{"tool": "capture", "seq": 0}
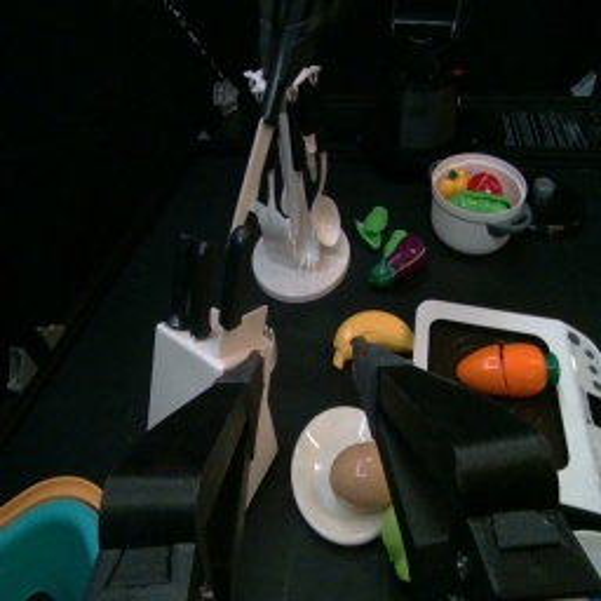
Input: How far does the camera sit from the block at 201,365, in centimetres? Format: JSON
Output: {"result_cm": 25.2}
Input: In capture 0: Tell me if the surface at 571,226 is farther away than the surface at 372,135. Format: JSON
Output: {"result": false}
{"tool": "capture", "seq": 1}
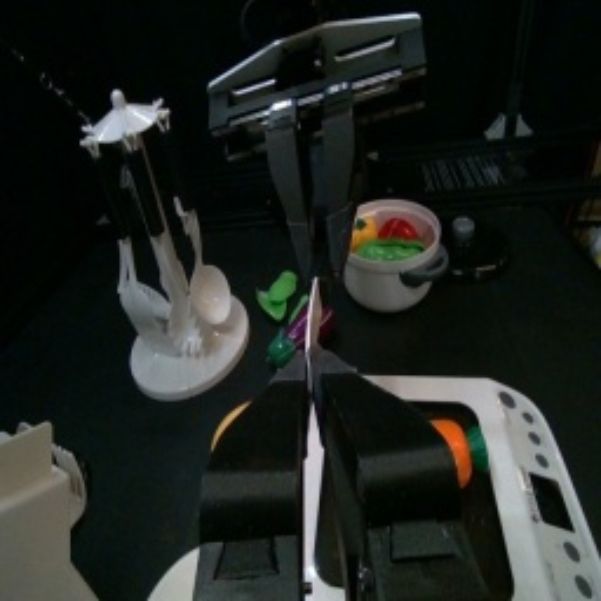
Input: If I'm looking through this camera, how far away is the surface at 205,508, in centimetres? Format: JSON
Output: {"result_cm": 7.0}
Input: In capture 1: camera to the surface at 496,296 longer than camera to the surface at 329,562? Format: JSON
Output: {"result": true}
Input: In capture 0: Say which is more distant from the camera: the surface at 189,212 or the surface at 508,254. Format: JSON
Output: {"result": "surface at 189,212"}
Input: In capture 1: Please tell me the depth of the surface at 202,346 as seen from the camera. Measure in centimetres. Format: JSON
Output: {"result_cm": 36.5}
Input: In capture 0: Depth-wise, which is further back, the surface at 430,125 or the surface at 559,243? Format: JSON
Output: {"result": "surface at 430,125"}
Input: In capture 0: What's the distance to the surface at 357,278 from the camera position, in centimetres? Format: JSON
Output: {"result_cm": 45.7}
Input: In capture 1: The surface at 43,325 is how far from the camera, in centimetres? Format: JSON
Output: {"result_cm": 46.5}
